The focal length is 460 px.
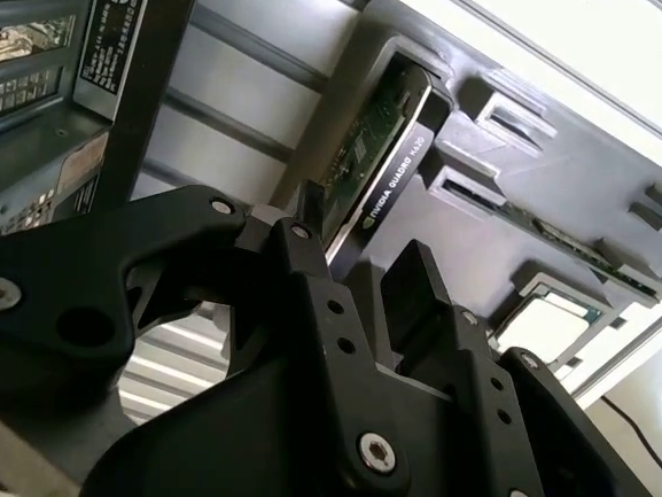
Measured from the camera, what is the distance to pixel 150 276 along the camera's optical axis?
90 mm

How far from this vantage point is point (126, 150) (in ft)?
0.685

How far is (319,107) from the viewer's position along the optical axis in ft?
0.697

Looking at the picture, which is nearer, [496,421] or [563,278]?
[496,421]

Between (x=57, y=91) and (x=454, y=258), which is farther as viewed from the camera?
(x=454, y=258)

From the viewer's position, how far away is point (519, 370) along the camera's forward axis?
4.24 inches

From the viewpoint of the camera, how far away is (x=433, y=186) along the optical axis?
202 mm

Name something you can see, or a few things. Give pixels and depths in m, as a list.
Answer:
- gpu [386, 146]: 0.145 m

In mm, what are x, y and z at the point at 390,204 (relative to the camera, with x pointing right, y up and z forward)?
(21, 15, 156)

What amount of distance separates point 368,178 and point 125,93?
11.9 cm

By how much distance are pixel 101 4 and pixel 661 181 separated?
10.59 inches

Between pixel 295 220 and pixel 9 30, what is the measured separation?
0.351ft

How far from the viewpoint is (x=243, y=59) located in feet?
0.673

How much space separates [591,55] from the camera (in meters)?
0.199

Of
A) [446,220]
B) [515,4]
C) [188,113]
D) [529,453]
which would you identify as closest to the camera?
[529,453]

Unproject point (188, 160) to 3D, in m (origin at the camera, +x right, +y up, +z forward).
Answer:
(-0.072, 0.045, 0.231)

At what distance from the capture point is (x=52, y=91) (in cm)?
18.3

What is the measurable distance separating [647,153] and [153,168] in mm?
250
